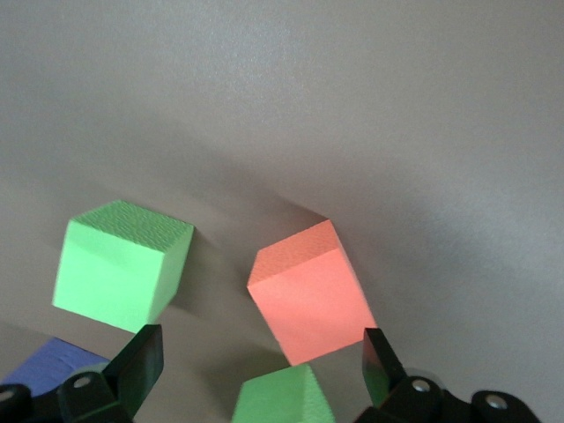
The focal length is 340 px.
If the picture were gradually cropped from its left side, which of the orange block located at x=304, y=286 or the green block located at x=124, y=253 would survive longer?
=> The orange block
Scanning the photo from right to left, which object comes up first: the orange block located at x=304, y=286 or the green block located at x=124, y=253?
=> The orange block
